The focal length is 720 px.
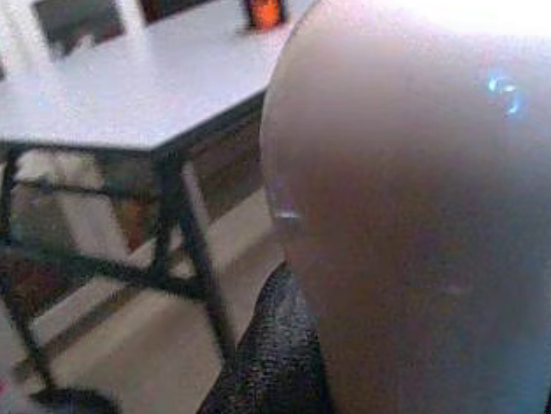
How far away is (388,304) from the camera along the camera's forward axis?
0.054 metres

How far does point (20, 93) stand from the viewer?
1.114m

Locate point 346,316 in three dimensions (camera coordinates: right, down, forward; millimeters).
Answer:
(6, 9, 56)

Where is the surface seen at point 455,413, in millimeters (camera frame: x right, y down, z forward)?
(14, 16, 55)

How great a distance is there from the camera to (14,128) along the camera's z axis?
0.928m

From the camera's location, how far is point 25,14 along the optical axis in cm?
148.2

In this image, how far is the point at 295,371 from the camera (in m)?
0.064

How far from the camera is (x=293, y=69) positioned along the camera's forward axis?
0.062 meters

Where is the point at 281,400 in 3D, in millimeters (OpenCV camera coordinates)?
(1, 17, 62)

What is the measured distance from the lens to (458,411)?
55mm

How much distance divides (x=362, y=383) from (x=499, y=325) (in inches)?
0.48

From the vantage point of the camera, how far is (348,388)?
5.8 cm

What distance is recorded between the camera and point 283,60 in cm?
6.5
